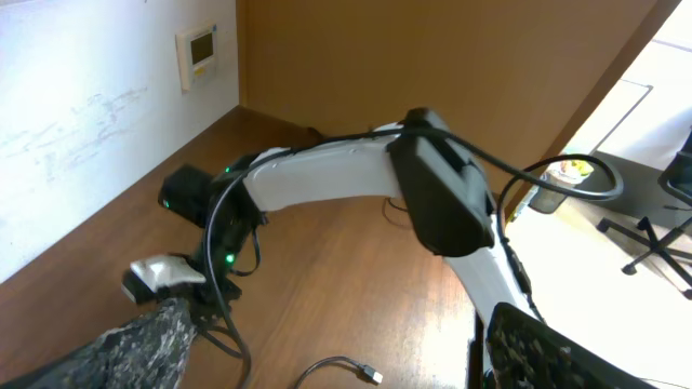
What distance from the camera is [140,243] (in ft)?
2.08

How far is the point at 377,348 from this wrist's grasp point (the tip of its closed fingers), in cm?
52.5

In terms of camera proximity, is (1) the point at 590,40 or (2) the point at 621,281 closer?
(1) the point at 590,40

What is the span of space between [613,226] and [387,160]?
2844 mm

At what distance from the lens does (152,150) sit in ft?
2.50

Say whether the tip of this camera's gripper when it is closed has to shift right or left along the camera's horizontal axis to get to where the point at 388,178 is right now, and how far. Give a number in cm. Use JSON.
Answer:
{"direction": "right", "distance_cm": 4.2}

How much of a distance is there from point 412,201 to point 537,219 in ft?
7.90

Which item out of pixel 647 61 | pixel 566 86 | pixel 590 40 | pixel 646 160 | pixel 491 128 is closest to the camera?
pixel 590 40

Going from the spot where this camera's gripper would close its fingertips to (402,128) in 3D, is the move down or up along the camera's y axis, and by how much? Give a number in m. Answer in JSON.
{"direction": "up", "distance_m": 0.099}

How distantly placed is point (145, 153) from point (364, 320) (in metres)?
0.57

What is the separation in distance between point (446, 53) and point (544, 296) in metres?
1.64

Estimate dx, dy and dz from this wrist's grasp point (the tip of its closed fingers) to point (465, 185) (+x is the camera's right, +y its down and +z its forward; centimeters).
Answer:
(11.4, -4.3, 23.8)

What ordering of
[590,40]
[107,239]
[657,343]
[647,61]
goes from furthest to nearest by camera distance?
[647,61] > [657,343] > [590,40] > [107,239]

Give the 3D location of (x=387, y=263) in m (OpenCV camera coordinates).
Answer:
(0.082, 0.136, 0.708)

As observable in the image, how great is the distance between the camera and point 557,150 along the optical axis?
2.728 feet

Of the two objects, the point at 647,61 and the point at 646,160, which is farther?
the point at 646,160

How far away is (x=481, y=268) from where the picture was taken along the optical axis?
37.1cm

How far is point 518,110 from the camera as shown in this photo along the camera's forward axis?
2.648 feet

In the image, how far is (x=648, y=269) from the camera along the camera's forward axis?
223.1 cm

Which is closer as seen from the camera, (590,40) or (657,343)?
(590,40)

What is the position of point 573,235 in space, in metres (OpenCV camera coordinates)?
(1.528, 0.267, 2.344)

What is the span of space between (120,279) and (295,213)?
33.8cm

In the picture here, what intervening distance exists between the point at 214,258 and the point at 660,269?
2870 mm

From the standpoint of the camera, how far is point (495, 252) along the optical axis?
0.37 meters

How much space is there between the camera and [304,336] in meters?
0.56

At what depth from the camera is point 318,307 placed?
1.986 feet

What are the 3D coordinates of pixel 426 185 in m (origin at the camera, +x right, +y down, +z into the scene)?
(0.071, -0.009, 0.315)
